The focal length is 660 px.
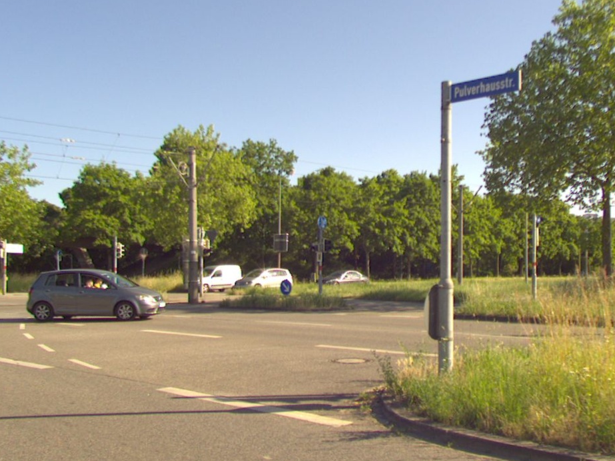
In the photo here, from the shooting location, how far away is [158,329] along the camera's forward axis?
1796 cm

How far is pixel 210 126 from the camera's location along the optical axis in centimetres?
5057

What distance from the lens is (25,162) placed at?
164ft

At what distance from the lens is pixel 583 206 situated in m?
32.5

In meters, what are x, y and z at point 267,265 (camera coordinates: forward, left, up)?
(75.54, 4.48, -3.87)

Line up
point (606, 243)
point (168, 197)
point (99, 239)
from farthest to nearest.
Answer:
point (99, 239), point (168, 197), point (606, 243)

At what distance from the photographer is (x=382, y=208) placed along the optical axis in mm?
71272

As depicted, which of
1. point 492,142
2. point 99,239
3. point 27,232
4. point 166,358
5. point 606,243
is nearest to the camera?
point 166,358

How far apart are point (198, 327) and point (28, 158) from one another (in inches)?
1495

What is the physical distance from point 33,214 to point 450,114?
46183mm

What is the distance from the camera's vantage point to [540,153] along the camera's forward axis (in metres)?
26.5

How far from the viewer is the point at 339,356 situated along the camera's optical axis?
1136 cm

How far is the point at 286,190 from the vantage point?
69073mm

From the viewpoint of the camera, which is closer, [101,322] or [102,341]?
[102,341]

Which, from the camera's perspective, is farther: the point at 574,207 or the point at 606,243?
the point at 574,207

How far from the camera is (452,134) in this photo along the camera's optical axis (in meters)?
7.21

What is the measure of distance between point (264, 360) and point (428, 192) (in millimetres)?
66350

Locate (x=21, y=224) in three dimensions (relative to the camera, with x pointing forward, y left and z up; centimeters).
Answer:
(5120, 2152, 41)

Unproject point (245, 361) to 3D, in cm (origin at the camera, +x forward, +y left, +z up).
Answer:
(1102, 102, -212)

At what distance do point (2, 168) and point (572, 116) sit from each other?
132 ft

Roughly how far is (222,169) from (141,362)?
37.0m

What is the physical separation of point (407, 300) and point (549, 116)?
1000 cm

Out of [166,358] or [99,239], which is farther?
[99,239]
